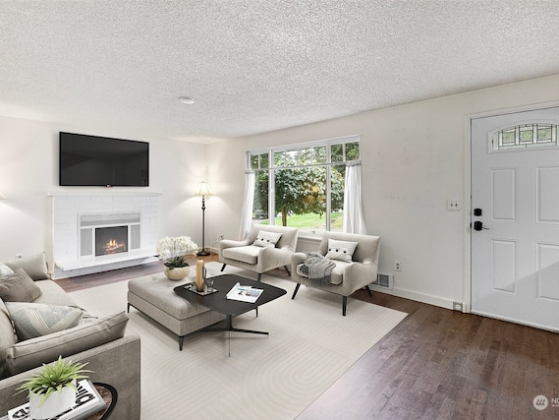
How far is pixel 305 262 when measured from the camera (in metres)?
3.67

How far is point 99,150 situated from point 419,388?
5706 millimetres

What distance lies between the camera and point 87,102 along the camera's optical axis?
374cm

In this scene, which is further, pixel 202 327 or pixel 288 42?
pixel 202 327

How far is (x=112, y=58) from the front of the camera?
2.55 metres

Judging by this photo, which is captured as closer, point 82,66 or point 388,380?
point 388,380

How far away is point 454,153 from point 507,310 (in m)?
1.79

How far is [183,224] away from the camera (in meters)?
6.47

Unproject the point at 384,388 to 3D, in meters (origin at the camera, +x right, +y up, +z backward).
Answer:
(0.74, -1.25, -2.02)

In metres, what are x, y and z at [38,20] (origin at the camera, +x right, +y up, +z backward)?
(-1.59, 1.26, -2.01)

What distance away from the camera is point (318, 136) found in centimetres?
466

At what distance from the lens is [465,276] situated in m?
3.26

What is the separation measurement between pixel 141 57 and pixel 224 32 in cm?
87

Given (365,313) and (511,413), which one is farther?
(365,313)

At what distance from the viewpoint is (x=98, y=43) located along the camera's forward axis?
2.30 m

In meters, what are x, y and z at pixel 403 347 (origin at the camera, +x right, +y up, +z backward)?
(1.10, -1.22, -2.54)

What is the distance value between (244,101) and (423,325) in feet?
10.8

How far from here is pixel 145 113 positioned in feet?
13.8

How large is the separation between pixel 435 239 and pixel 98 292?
4.43 m

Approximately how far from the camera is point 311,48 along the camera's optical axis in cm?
234

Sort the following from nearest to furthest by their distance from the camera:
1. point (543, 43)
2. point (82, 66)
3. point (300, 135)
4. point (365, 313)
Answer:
point (543, 43)
point (82, 66)
point (365, 313)
point (300, 135)

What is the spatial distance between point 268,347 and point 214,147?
4999mm

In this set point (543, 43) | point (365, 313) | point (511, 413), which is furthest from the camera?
point (365, 313)
